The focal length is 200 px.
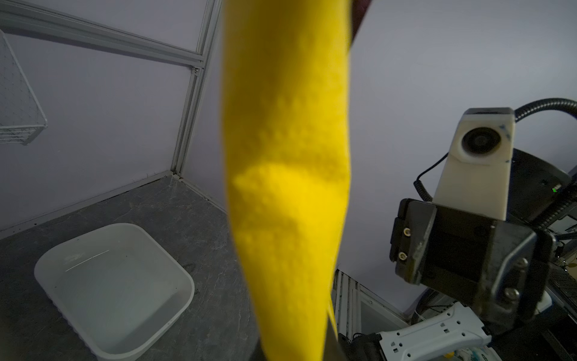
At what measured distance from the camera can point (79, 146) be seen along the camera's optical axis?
46.9 cm

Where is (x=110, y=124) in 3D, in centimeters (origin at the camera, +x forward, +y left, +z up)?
(50.5, 45.3, 12.5)

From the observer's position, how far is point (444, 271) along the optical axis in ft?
0.55

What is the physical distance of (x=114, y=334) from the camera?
1.158ft

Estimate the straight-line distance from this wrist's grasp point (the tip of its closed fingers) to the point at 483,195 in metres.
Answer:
0.17

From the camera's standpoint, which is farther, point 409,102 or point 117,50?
point 409,102

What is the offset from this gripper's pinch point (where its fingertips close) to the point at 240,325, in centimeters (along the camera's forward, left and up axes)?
(37.1, 11.6, -26.6)

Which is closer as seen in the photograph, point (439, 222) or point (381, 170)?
point (439, 222)

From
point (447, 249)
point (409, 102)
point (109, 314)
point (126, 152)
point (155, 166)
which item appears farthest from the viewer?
point (155, 166)

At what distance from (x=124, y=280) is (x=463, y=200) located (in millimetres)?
586

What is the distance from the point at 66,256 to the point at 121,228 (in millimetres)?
90

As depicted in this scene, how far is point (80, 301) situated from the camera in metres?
0.37

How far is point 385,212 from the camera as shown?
0.65m

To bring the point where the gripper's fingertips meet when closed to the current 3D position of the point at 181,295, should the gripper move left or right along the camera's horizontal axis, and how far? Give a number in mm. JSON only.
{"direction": "left", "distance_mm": 233}

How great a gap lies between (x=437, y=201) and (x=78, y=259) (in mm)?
613

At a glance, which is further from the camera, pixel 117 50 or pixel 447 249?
pixel 117 50

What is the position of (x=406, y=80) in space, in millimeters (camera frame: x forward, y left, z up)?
(527, -298, 237)

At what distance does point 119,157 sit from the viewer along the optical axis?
1.875 feet

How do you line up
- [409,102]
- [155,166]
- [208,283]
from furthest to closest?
[155,166], [409,102], [208,283]

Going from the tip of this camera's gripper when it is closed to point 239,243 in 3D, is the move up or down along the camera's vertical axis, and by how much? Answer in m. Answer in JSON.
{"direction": "up", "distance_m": 0.036}

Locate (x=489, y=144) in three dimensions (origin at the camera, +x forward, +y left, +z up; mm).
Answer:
(151, -148, 23)

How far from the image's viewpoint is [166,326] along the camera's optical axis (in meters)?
0.35

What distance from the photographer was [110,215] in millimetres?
524

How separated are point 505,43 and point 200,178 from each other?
94.5 centimetres

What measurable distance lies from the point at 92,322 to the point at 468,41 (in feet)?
3.06

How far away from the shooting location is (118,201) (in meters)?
0.57

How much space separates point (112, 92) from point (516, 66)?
931 mm
